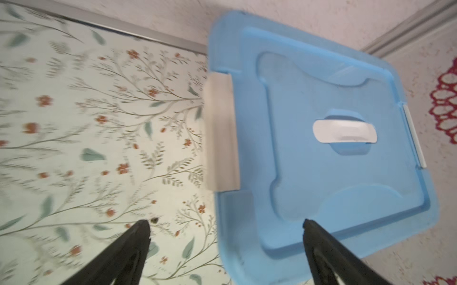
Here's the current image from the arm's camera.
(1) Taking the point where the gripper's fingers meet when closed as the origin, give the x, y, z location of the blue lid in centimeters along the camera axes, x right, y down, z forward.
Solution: [15.2, 0.2, 8.5]
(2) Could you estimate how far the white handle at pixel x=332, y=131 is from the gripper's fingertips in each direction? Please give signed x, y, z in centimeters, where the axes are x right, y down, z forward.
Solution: [11.8, -5.8, 8.3]
